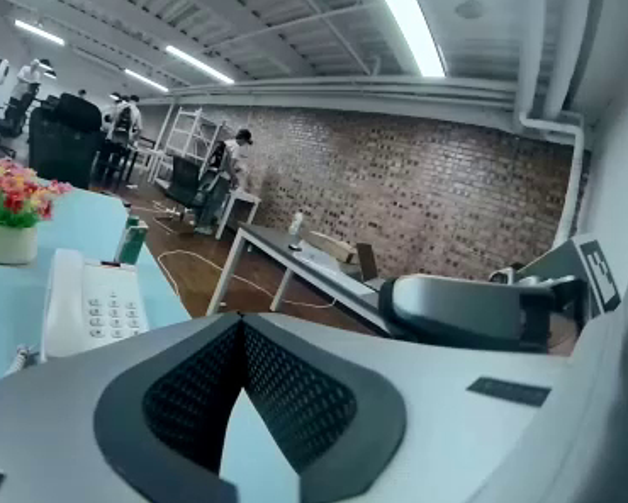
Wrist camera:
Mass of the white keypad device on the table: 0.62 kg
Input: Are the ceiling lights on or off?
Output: They're on.
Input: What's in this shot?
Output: A tilted wrist-camera view of a workspace with a brick wall, showing a gripper over a light blue table with a white desk phone and a flower pot, and people and desks in the background.
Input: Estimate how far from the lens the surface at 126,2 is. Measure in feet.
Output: 6.8 ft
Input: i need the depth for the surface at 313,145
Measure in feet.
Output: 12.1 ft
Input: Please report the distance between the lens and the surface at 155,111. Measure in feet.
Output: 14.5 ft
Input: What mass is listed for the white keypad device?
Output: It's listed as 0.62 kg.
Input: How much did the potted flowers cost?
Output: I can't tell the price from a photo.
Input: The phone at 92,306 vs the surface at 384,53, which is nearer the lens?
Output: The phone at 92,306
